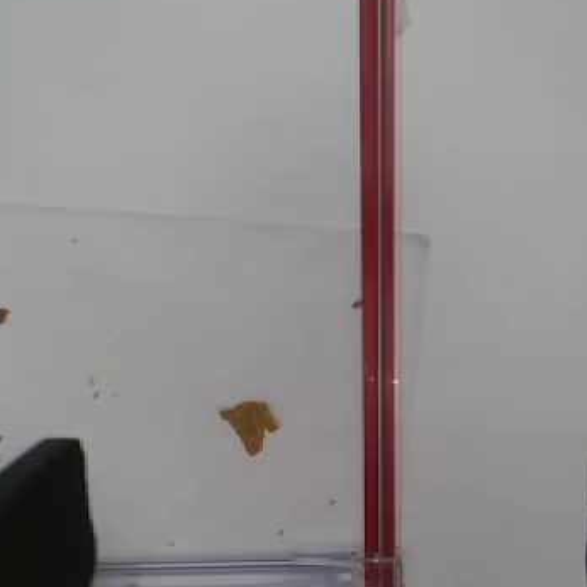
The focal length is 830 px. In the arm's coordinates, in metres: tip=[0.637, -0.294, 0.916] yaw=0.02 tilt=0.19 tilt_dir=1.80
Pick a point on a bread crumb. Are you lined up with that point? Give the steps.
Bread crumb: pixel (248, 424)
Where the gripper would land: (356, 293)
Gap right in the image ≈ -0.035 m
Gap up in the image ≈ -0.044 m
Image right, in the arm's axes = (cos(yaw), sin(yaw)) = (cos(0.02), sin(0.02)) = (1.000, 0.020)
Image up, in the arm's axes = (-sin(yaw), cos(yaw)) = (-0.020, 1.000)
Move = gap right * image right + gap up * image up = -0.035 * (1.000, 0.020) + (-0.044) * (-0.020, 1.000) = (-0.034, -0.045) m
New position = tip + move = (0.637, -0.294) + (-0.034, -0.045) = (0.603, -0.339) m
Distance to move = sqrt((-0.034)^2 + (-0.045)^2) = 0.056 m
Lined up (within 0.02 m)? 0.056 >= 0.02, so no
